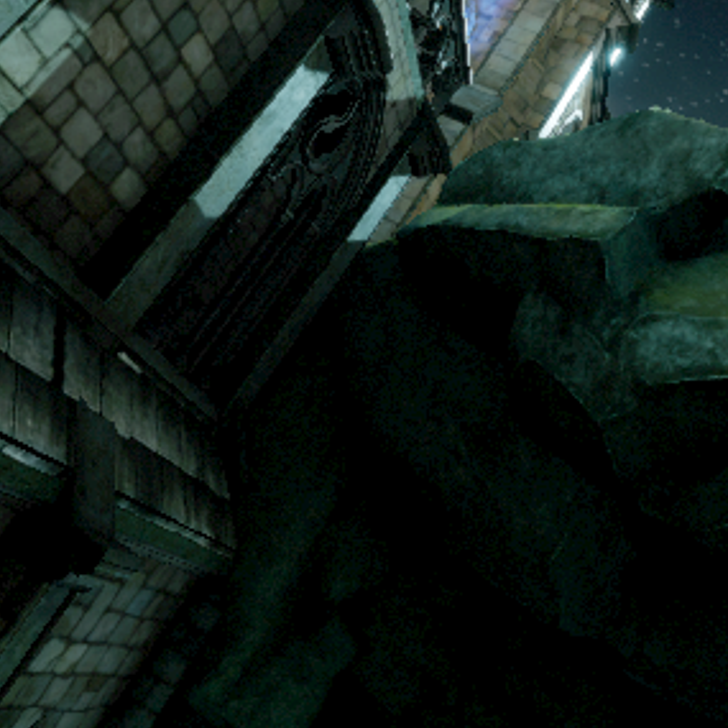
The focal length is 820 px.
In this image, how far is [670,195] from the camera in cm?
762

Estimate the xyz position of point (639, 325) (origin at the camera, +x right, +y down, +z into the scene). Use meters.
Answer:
(2.57, -0.37, 7.31)

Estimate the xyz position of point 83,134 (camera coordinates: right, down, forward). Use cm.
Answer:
(-230, -195, 693)

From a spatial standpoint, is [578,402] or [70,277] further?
[578,402]

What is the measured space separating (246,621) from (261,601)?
30cm

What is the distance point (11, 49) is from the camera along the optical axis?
5.98 m

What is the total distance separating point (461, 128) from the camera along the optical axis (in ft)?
50.7

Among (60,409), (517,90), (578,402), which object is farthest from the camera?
(517,90)

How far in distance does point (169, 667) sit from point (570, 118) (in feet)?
46.2

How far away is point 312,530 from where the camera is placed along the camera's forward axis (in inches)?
423

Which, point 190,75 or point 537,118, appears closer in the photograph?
point 190,75

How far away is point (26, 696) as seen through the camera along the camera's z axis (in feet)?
27.9

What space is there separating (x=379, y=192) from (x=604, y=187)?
376cm

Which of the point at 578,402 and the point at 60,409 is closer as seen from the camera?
the point at 60,409

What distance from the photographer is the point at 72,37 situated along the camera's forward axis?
6340 mm

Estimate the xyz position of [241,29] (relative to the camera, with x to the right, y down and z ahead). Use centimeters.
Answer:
(-117, -331, 786)

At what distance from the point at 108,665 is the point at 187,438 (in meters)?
2.54

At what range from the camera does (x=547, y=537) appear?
26.0ft

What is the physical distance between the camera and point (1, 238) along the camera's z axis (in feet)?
20.5

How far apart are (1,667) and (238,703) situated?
456 cm

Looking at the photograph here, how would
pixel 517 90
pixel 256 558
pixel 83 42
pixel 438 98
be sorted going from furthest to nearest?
pixel 517 90 > pixel 438 98 > pixel 256 558 > pixel 83 42

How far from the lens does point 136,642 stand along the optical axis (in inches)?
394

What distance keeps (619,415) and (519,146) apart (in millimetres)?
3921
